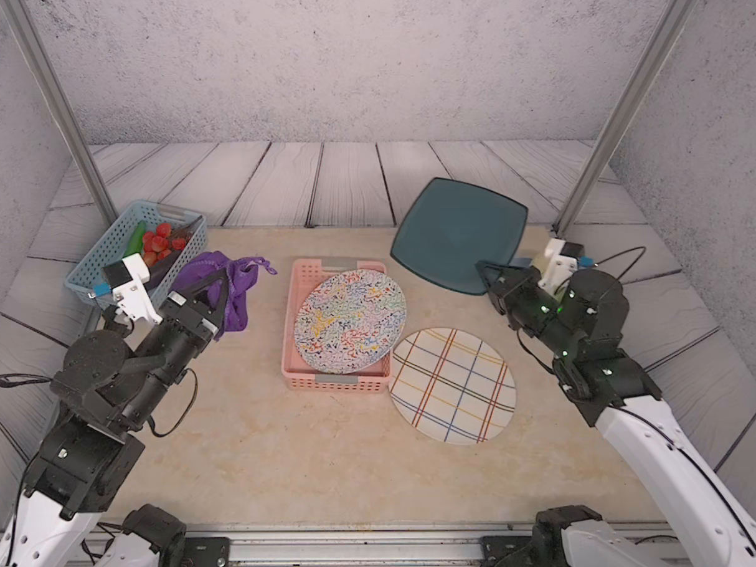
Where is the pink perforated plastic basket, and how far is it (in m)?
(299, 370), 0.969 m
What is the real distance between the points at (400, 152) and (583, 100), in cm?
39.5
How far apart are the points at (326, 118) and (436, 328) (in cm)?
52.0
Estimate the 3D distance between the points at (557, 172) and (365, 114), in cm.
50.8
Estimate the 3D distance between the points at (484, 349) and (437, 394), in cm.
15.3
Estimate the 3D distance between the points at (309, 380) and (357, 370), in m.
0.094
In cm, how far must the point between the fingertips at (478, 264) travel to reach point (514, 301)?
10.4
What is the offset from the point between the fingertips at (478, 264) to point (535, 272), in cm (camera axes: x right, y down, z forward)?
4.2, 1.1, -10.4
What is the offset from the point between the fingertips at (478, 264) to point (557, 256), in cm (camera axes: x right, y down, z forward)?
9.0, -1.2, -6.8
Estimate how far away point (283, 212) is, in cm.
124.1
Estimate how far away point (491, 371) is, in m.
0.970
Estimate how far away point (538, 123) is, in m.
1.044
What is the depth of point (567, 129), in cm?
106.3
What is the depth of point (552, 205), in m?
1.232
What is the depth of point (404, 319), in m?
0.931
